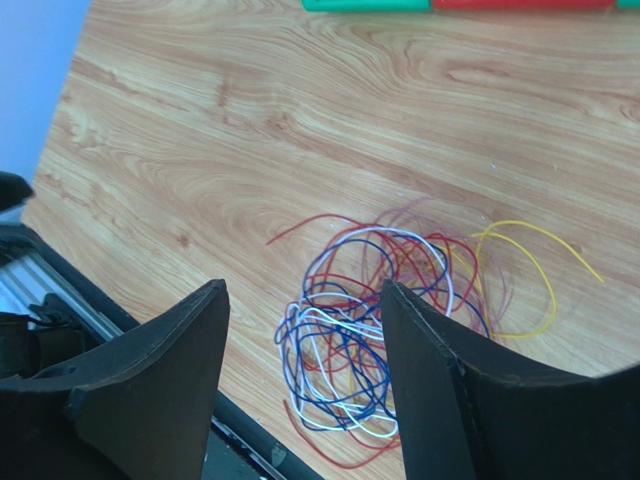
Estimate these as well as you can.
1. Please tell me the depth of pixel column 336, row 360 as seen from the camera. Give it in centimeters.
About 37.6 cm.
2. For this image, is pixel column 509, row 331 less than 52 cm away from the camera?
yes
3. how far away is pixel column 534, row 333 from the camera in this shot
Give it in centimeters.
It's about 30.7 cm away.
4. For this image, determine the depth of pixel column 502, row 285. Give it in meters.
I'd say 0.320 m.
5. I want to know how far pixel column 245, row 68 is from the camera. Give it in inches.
Approximately 18.0 in.
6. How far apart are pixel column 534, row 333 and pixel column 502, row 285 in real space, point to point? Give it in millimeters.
Straight line: 39 mm.
